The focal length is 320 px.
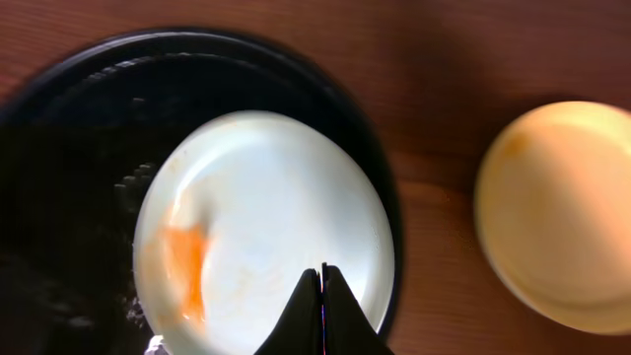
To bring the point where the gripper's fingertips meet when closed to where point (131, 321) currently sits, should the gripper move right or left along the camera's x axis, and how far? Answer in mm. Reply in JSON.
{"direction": "left", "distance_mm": 146}

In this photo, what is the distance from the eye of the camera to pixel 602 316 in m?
0.256

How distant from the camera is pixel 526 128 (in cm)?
27.9

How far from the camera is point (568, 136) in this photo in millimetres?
282

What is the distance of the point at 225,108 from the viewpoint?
279 millimetres

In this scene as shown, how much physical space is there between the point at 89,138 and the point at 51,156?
1.33 inches

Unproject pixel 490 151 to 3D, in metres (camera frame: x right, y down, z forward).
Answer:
(0.154, -0.022, 0.276)

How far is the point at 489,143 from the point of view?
0.288m

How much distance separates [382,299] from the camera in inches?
9.85

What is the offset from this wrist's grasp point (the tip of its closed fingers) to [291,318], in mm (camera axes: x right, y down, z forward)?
(-4, -6, -30)

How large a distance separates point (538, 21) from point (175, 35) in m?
0.341

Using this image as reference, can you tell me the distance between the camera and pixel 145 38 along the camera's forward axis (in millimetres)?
270

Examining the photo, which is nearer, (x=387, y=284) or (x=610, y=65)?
(x=387, y=284)

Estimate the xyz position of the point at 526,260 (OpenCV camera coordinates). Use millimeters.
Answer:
(182, 72, 269)

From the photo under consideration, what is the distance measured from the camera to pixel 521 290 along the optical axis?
257 mm

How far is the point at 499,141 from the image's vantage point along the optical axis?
0.906ft

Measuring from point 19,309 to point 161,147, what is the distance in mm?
168

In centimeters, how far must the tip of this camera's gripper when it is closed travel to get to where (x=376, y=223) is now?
16.1

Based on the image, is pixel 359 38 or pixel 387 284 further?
pixel 359 38

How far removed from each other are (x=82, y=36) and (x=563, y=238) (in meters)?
0.463

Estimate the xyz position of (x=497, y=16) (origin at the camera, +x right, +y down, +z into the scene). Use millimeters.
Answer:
(180, -155, 308)

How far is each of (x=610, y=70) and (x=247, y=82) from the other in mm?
343

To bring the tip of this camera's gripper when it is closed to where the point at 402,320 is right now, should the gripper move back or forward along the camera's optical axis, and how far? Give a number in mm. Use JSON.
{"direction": "forward", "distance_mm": 168}

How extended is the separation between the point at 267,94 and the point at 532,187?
24.6 cm
